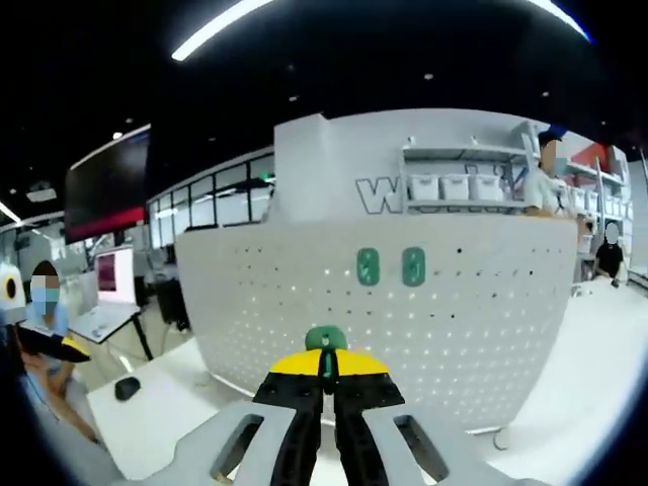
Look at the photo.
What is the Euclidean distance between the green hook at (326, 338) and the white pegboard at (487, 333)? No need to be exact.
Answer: roughly 22 cm
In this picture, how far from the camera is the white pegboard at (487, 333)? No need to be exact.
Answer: roughly 20 cm
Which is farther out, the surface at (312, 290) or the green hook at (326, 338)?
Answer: the surface at (312, 290)
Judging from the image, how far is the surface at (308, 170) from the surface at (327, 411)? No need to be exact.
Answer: roughly 268 cm
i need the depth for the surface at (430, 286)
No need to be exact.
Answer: roughly 22 cm
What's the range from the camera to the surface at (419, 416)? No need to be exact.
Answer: roughly 5 cm
